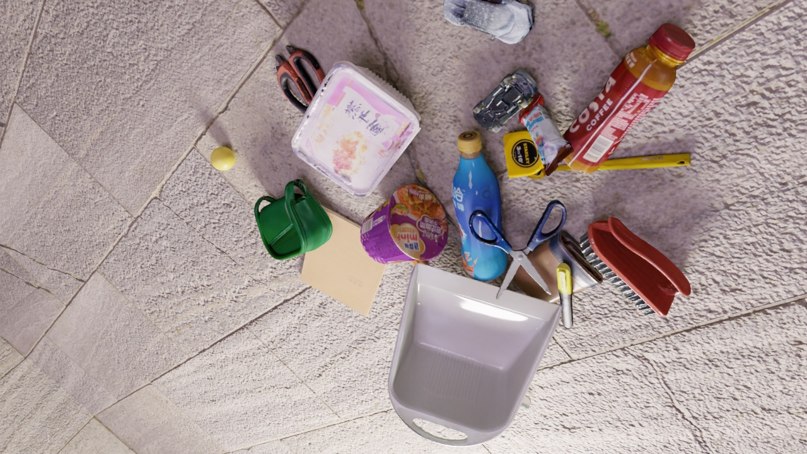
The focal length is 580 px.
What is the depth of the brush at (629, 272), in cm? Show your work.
Opposite edges: (588, 226), (673, 299)
True span across the view ≈ 14.3 cm
Span in the image = √((673 − 588)² + (299 − 226)²) = 112 px
Depth = focal length × true span / span in the image = 580 × 14.3 / 112 = 74.1 cm
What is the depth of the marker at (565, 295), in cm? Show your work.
Opposite edges: (563, 262), (568, 328)
True span across the view ≈ 9.2 cm
Span in the image = √((568 − 563)² + (328 − 262)²) = 66 px
Depth = focal length × true span / span in the image = 580 × 9.2 / 66 = 80.8 cm
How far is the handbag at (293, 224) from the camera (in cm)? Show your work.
Opposite edges: (287, 183), (320, 246)
True span across the view ≈ 12.0 cm
Span in the image = √((320 − 287)² + (246 − 183)²) = 71 px
Depth = focal length × true span / span in the image = 580 × 12.0 / 71 = 98.0 cm
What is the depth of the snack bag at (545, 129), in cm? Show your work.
Opposite edges: (523, 108), (557, 166)
True span across the view ≈ 7.9 cm
Span in the image = √((557 − 523)² + (166 − 108)²) = 67 px
Depth = focal length × true span / span in the image = 580 × 7.9 / 67 = 68.4 cm
